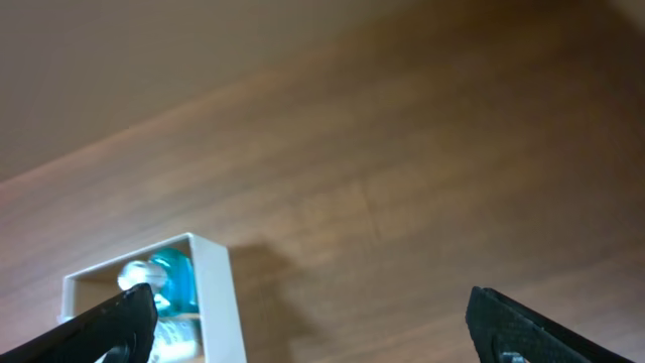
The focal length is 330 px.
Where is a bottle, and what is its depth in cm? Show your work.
Position in the image: (166, 272)
Edges: (152, 255), (162, 316)
Apparent size = sqrt((162 - 152)^2 + (316 - 255)^2) = 62 px
Physical size ≈ 6.7 cm
Distance from the camera = focal length * physical size / apparent size = 330 * 6.7 / 62 = 35.7 cm
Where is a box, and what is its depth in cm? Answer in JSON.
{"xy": [91, 286], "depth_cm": 44.9}
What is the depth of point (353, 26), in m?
0.611
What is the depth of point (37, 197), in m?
0.625
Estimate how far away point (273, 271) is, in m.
0.473
